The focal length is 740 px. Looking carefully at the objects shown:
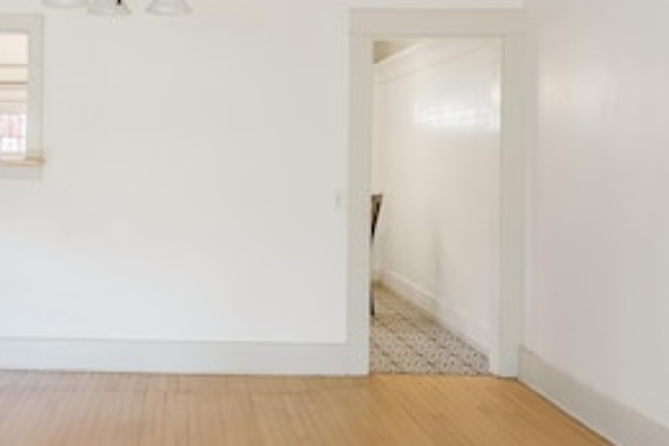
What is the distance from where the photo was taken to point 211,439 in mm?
3542

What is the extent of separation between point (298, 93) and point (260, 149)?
0.41m

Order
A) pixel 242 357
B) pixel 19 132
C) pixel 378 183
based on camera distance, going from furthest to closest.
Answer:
pixel 378 183 > pixel 19 132 > pixel 242 357

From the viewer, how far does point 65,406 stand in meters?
3.78

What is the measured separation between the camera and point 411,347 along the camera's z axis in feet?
18.4

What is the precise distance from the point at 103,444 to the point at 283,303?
1542 millimetres

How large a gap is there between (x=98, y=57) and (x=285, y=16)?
1.17 meters

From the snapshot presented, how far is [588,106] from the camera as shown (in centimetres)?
413

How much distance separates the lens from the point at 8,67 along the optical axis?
6.76 meters

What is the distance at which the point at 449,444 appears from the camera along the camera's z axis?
3.79m

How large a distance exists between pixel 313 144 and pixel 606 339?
5.86 ft

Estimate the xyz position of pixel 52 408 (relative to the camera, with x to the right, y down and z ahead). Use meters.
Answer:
(-1.48, 0.99, 3.73)

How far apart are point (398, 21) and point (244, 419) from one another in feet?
8.16

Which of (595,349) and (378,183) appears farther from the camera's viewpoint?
(378,183)

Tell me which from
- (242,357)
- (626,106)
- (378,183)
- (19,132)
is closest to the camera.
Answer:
(626,106)

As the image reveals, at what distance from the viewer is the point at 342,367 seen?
4.69m

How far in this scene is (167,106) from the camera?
4.34 metres

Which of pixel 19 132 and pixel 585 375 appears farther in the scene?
pixel 19 132

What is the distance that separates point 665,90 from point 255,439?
93.1 inches

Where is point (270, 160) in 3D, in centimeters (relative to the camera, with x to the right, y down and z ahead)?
(-41, -39, 449)

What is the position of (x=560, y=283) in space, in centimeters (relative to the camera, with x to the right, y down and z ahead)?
(115, 30, 445)

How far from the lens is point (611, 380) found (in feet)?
13.2

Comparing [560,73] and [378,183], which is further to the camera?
[378,183]
